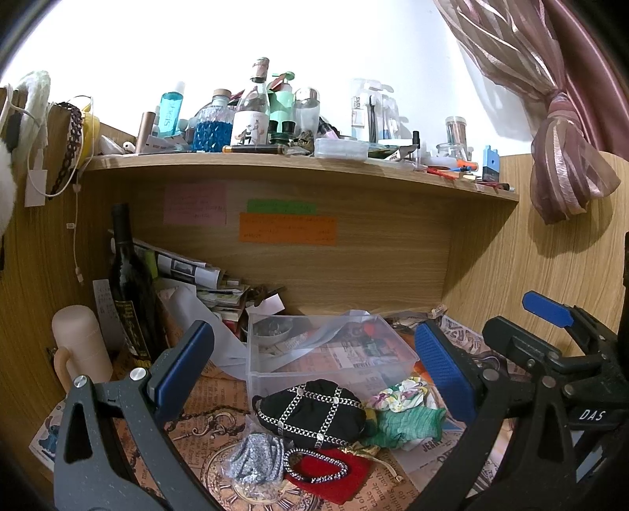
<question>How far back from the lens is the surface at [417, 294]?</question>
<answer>23.0 inches.</answer>
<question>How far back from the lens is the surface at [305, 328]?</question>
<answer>17.9 inches.</answer>
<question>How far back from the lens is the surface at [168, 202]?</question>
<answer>17.4 inches.</answer>
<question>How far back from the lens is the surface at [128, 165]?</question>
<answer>9.2 inches.</answer>
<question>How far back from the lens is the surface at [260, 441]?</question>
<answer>7.9 inches.</answer>
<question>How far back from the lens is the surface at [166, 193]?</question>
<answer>17.2 inches.</answer>
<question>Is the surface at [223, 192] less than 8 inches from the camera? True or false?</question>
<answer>False.</answer>
